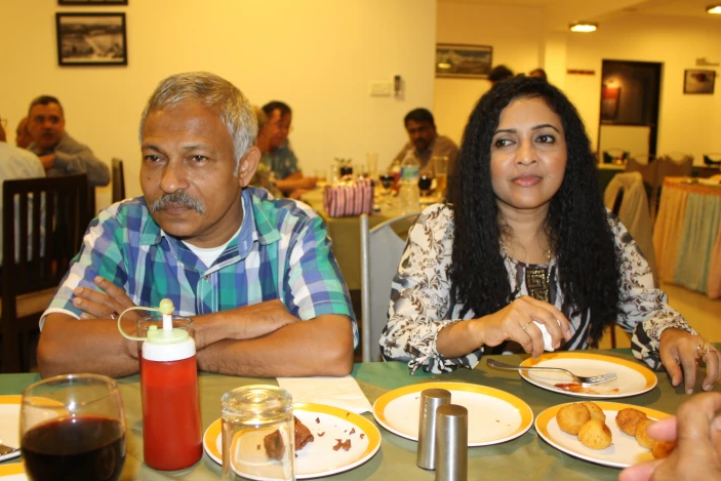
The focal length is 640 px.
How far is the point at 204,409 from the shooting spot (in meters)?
1.18

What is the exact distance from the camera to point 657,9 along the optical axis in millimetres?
10438

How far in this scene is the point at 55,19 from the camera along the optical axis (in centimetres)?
610

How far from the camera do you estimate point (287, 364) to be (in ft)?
4.53

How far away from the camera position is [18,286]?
309 centimetres

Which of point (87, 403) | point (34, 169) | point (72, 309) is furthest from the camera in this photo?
point (34, 169)

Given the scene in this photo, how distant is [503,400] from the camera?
1.21 metres

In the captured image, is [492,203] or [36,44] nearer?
[492,203]

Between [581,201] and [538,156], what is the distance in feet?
0.77

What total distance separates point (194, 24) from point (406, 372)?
5.65 metres

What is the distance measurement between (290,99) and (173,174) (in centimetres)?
507

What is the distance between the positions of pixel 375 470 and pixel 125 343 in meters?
0.67

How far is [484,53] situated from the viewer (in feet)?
35.6

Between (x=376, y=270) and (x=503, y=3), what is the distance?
9.78 m

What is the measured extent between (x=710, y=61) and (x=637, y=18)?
1.75 meters

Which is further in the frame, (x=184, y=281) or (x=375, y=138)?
(x=375, y=138)

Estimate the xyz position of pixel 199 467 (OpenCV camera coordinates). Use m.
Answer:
(-0.24, 0.34, 0.97)

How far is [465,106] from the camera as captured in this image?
10.9 m

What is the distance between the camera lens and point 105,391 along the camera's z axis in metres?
0.73

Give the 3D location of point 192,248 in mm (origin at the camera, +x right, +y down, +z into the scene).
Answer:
(-467, 23, 1784)

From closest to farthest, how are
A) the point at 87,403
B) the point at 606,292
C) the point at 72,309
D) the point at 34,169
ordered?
the point at 87,403, the point at 72,309, the point at 606,292, the point at 34,169

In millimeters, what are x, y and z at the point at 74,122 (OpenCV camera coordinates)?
(-2774, -1144, 6251)
